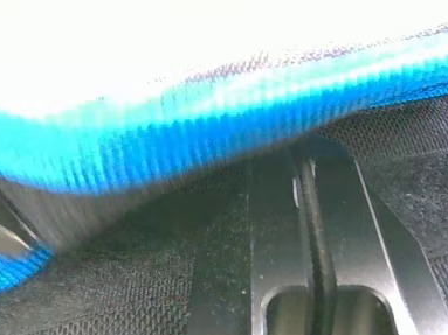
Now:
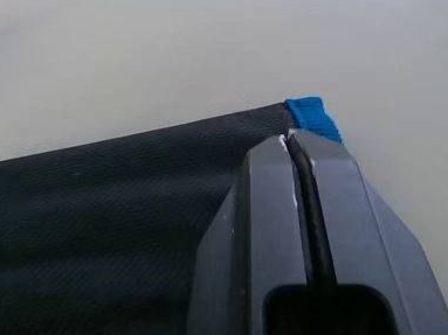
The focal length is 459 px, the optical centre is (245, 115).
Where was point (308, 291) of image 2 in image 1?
on the gripper
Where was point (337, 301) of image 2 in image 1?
on the gripper
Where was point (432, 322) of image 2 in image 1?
on the gripper
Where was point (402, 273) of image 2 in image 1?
on the gripper
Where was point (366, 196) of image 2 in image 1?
on the gripper
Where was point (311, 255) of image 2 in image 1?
on the gripper
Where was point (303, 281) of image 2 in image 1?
on the gripper
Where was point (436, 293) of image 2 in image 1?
on the gripper
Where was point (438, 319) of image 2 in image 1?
on the gripper
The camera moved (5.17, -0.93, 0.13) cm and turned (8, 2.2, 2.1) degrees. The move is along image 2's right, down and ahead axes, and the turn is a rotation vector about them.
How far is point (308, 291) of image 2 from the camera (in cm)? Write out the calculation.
Match in image 1: it moves with the camera, so can't triangulate
Depth by eye ≈ 5.7 cm
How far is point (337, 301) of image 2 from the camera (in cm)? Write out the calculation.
Match in image 1: it moves with the camera, so can't triangulate
Depth by eye ≈ 5.9 cm
